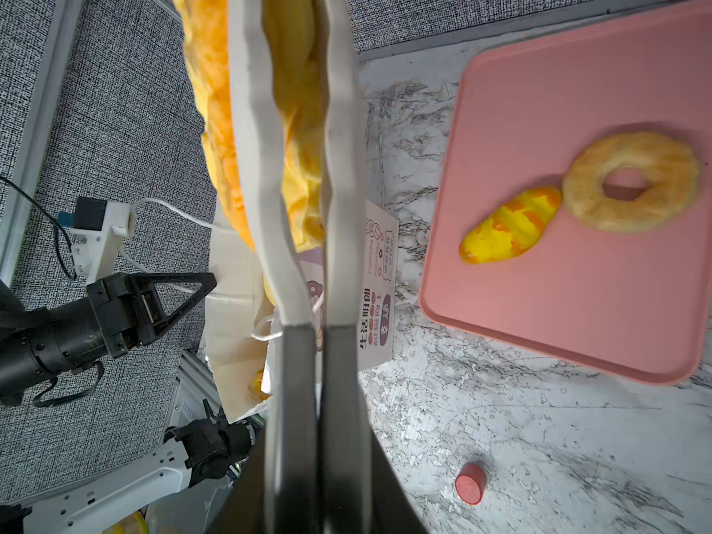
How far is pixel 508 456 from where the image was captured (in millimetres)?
398

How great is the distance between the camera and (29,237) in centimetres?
47.4

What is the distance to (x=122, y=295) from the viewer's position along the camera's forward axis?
0.242 meters

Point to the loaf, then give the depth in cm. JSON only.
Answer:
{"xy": [213, 116], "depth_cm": 9.0}

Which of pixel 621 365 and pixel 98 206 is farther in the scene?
pixel 621 365

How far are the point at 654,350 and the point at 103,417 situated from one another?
3.212 feet

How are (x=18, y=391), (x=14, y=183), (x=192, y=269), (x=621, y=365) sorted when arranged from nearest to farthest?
(x=18, y=391)
(x=621, y=365)
(x=14, y=183)
(x=192, y=269)

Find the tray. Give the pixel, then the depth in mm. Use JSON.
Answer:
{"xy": [597, 301], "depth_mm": 374}

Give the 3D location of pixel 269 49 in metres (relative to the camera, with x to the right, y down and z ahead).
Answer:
(-0.020, -0.047, 0.065)

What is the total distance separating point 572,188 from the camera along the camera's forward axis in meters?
0.376

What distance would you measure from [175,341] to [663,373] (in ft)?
2.935

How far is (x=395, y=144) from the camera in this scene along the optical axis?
529 millimetres

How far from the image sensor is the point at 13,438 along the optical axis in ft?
1.694

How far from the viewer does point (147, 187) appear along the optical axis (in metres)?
0.617

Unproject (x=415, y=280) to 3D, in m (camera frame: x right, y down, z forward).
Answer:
(0.089, 0.018, 0.481)

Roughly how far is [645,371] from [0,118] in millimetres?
935

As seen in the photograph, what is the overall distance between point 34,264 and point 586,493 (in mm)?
886

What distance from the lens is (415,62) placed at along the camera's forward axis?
530mm

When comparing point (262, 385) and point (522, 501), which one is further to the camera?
point (522, 501)
